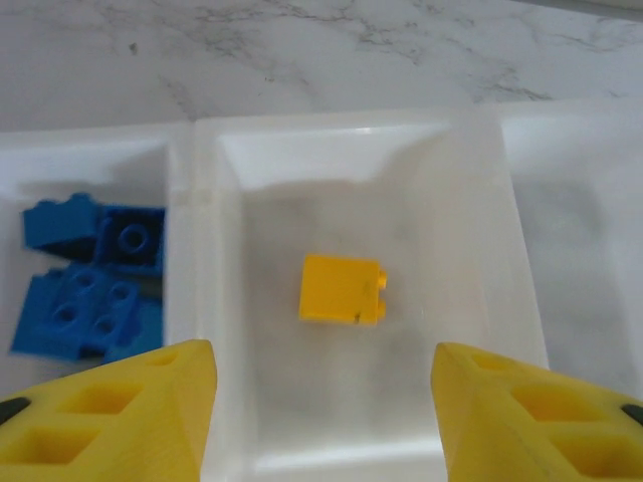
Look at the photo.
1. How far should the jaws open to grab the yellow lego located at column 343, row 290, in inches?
1.6in
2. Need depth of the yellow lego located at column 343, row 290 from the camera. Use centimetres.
19.6cm
